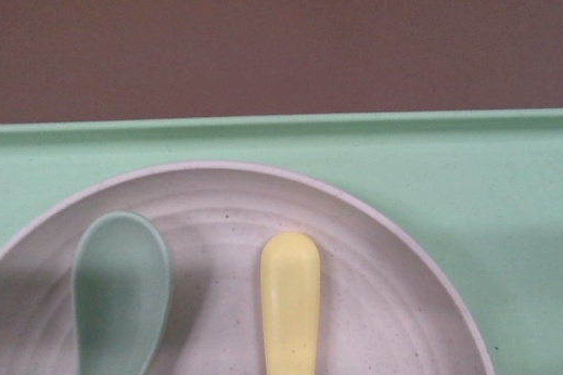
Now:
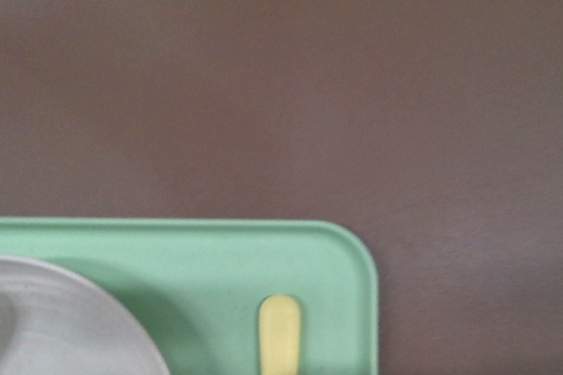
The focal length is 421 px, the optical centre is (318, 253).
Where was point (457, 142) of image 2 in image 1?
out of view
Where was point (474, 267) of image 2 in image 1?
out of view
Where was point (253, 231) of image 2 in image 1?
[526, 132]
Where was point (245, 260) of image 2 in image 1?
[519, 172]
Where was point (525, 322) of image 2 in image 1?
out of view
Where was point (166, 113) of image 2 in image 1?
out of view
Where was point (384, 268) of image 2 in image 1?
out of view
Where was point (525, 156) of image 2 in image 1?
out of view
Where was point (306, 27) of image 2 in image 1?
out of view
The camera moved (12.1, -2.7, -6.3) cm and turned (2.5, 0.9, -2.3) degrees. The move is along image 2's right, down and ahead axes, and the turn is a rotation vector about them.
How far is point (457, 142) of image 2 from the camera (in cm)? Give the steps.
Match in image 1: out of view, so can't triangulate
Depth by eye: about 24.6 cm
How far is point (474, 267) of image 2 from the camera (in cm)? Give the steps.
Match in image 1: out of view, so can't triangulate
Depth by eye: about 24.1 cm
